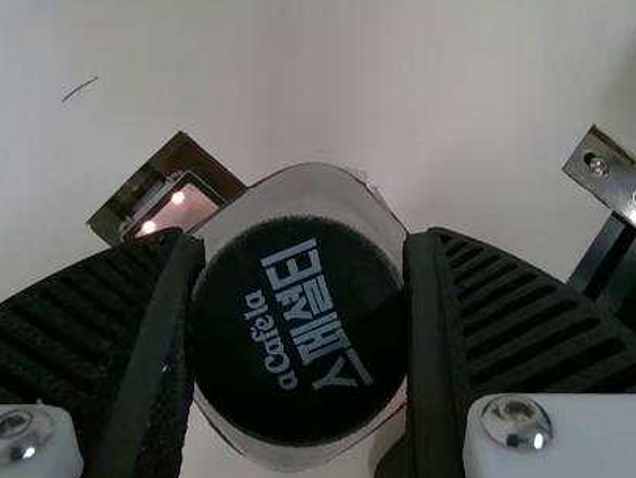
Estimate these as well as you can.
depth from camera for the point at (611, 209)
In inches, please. Approx. 14.0 in
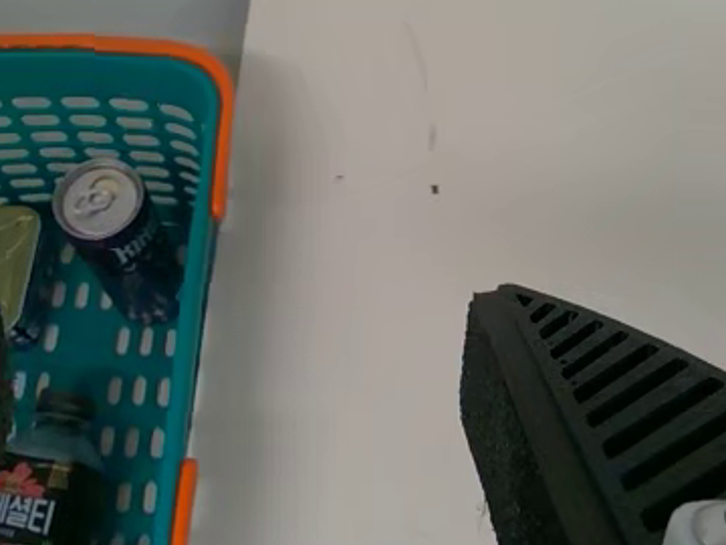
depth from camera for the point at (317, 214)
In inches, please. Approx. 18.5 in
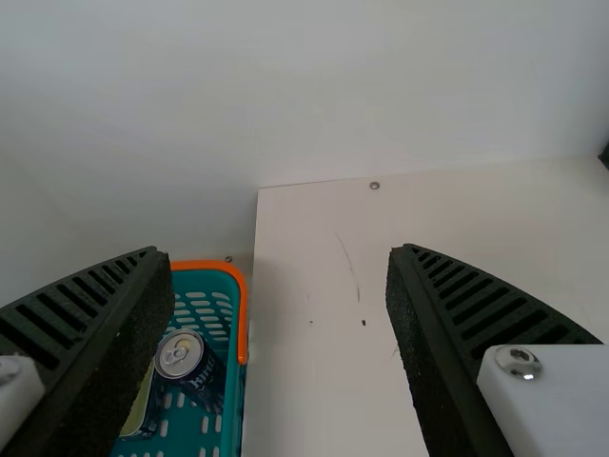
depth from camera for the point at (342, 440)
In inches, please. Approx. 13.3 in
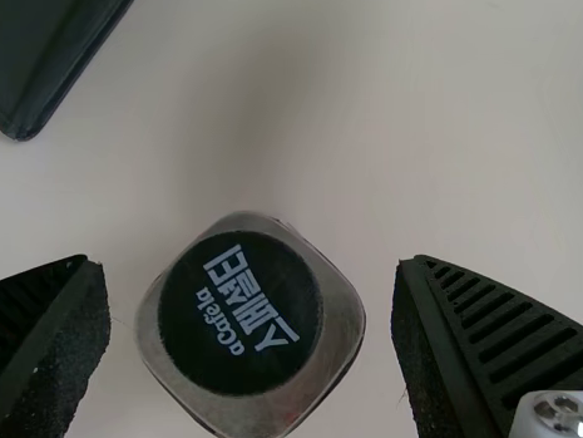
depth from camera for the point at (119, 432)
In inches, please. Approx. 9.9 in
